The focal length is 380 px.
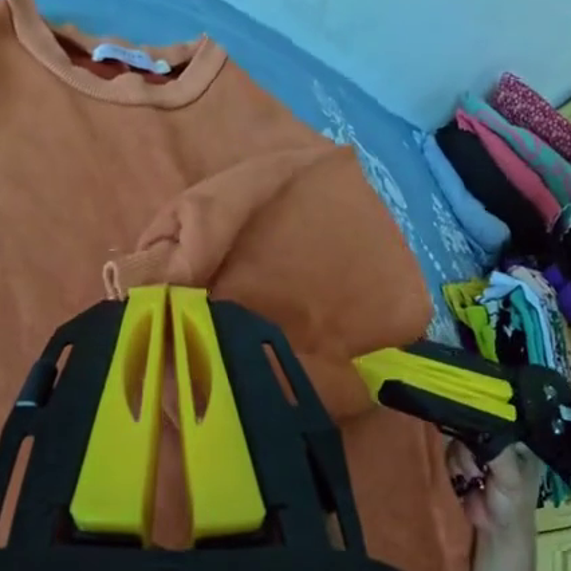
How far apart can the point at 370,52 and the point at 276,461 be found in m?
1.224

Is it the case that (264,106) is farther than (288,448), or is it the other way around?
(264,106)

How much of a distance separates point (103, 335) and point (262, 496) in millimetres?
60

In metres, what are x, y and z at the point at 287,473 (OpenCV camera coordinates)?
(0.002, 0.038, 0.072)

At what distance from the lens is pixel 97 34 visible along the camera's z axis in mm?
347

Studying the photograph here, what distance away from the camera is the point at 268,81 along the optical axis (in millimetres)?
621

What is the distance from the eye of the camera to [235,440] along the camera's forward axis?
7.6 cm

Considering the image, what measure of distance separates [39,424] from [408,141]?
1383 mm

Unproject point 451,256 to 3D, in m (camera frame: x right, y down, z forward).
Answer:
(0.449, -0.079, 0.999)

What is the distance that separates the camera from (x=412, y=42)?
1.033 meters

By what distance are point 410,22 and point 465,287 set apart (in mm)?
749

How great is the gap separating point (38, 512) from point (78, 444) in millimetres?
17

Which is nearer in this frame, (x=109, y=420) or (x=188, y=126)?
(x=109, y=420)

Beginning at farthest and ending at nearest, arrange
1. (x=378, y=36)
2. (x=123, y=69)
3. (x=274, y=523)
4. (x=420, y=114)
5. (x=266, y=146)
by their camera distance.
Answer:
(x=420, y=114) → (x=378, y=36) → (x=266, y=146) → (x=123, y=69) → (x=274, y=523)

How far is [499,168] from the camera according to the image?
3.858ft

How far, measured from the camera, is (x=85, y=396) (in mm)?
76

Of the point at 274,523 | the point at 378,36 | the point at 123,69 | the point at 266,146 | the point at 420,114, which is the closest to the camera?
the point at 274,523

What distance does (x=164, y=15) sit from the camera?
47.7 centimetres

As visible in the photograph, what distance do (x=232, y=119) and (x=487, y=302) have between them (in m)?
0.680

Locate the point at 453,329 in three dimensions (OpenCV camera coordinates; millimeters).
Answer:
(357, 84, 774)

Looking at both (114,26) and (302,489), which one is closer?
(302,489)

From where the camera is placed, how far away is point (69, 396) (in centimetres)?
7.4

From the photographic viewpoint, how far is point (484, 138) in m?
1.204
